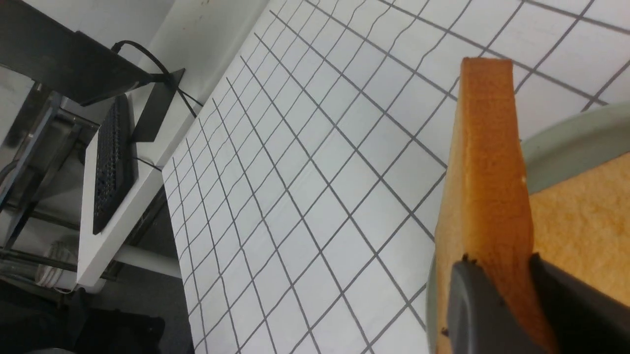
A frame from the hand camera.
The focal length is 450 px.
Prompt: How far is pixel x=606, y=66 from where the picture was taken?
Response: About 27.0 centimeters.

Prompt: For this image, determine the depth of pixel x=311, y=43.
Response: Estimated at 58.7 centimeters.

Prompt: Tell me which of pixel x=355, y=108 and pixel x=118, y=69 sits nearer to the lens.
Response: Closer: pixel x=355, y=108

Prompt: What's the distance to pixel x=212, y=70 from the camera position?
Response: Around 84.4 centimeters.

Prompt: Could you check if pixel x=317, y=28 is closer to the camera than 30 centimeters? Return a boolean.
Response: False

